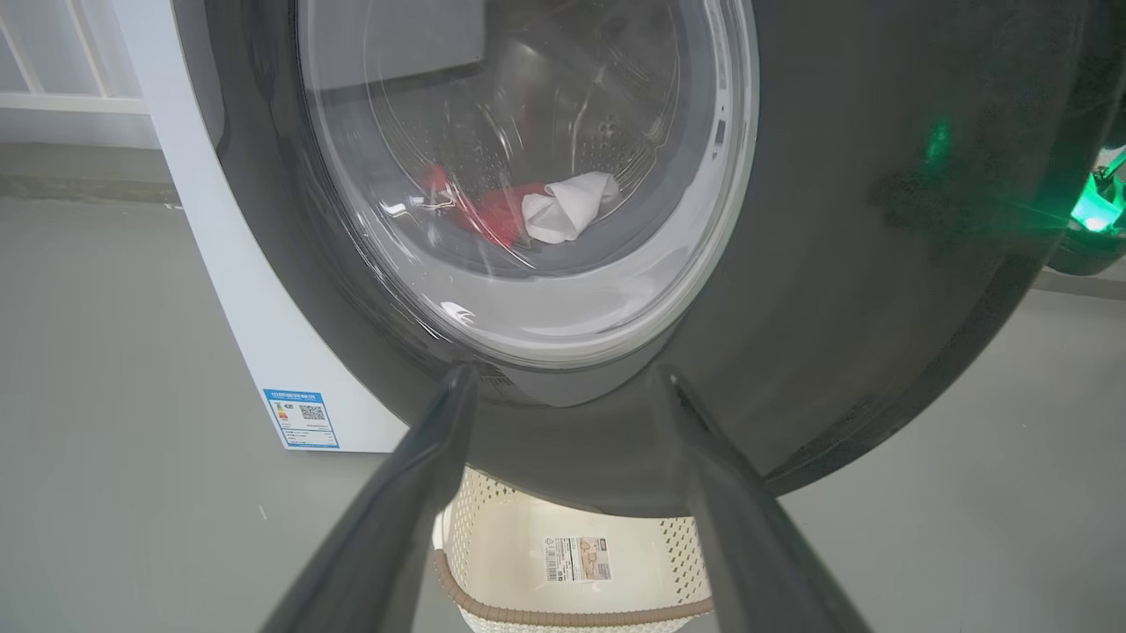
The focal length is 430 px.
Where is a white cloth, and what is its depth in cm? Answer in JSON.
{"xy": [560, 214], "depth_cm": 49.0}
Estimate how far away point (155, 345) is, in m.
0.75
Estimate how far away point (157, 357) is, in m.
0.73
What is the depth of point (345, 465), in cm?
61.6
